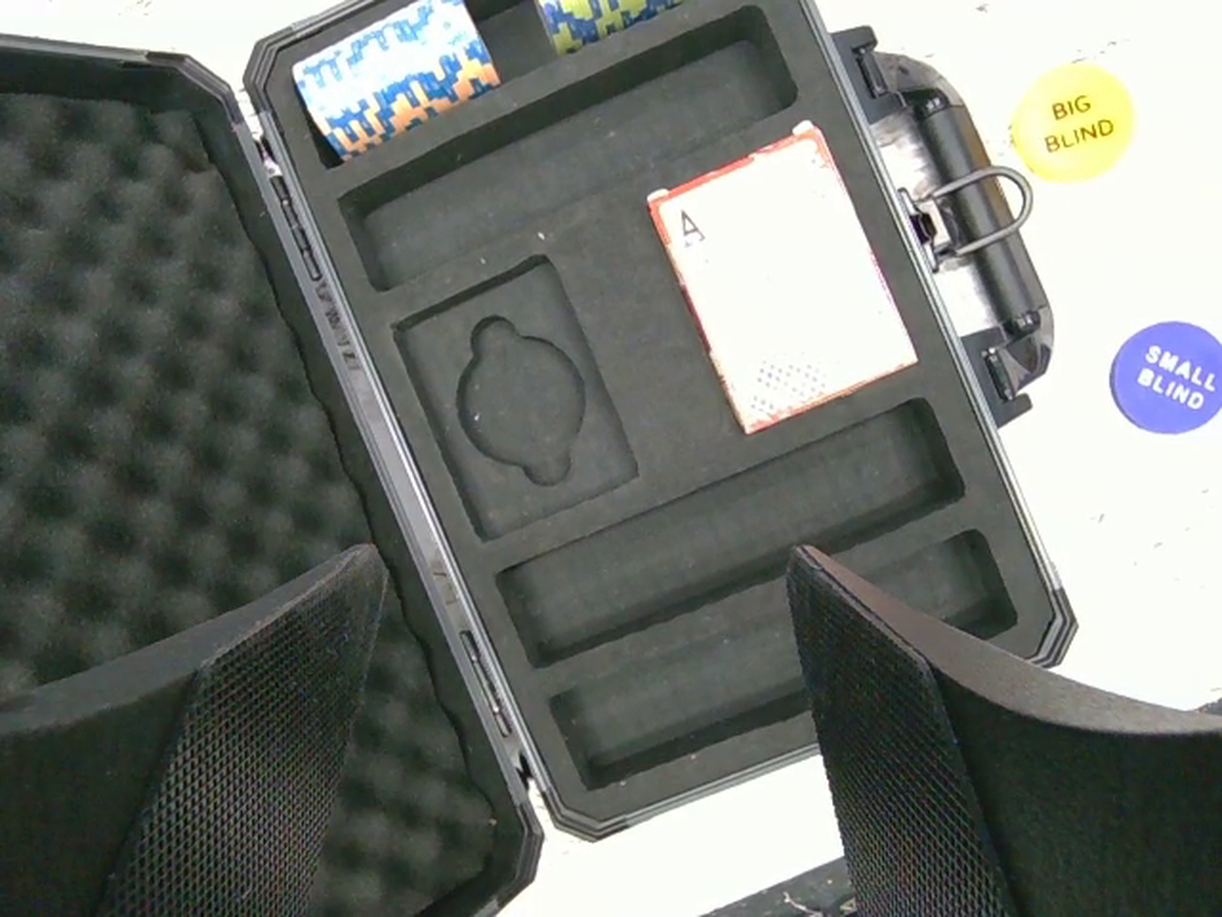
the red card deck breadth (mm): 66
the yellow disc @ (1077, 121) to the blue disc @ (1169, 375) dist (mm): 115
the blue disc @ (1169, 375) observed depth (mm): 313
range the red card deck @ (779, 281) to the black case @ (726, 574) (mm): 113
